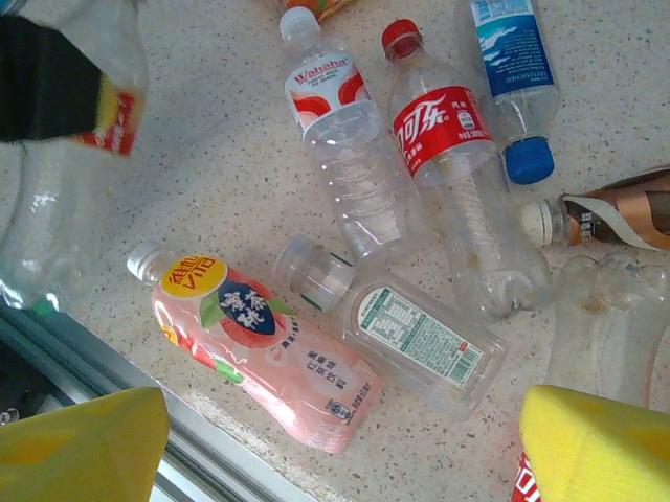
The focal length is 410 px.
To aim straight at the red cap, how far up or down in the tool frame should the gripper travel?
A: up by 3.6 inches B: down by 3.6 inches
A: up by 3.6 inches
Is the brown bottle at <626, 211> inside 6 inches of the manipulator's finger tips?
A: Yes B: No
B: No
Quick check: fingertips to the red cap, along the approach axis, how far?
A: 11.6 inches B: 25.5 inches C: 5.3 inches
A: 11.6 inches
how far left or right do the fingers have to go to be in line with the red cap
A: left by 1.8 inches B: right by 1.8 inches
B: right by 1.8 inches
